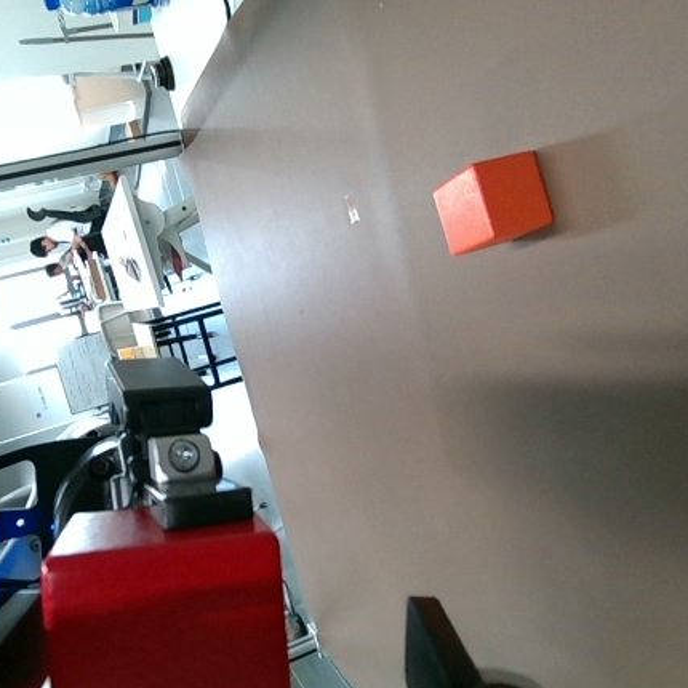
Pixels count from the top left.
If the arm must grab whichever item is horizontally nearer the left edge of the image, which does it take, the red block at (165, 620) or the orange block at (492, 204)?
The red block
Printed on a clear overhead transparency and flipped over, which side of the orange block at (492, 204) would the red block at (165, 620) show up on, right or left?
Right
